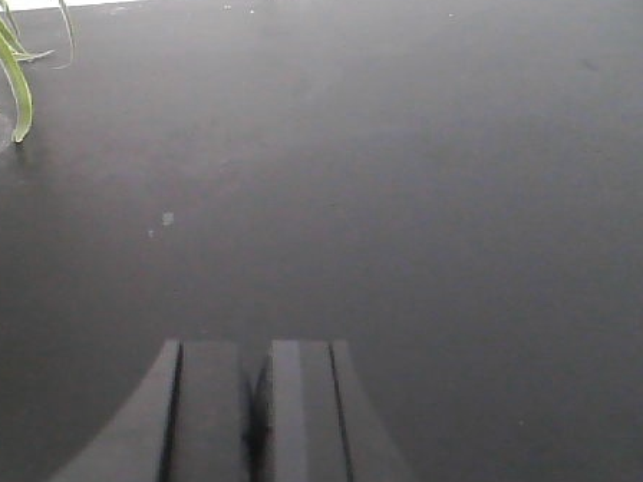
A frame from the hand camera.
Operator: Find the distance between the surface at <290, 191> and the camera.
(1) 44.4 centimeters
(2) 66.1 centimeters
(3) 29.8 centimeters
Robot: 1
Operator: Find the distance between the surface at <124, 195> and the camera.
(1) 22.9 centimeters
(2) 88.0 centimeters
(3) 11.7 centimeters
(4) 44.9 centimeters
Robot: 4
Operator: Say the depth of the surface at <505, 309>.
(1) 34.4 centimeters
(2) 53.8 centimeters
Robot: 1
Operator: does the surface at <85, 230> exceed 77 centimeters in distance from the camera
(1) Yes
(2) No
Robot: 2
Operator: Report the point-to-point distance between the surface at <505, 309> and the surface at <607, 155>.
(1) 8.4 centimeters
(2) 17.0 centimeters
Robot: 2
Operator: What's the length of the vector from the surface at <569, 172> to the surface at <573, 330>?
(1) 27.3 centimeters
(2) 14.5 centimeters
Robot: 2
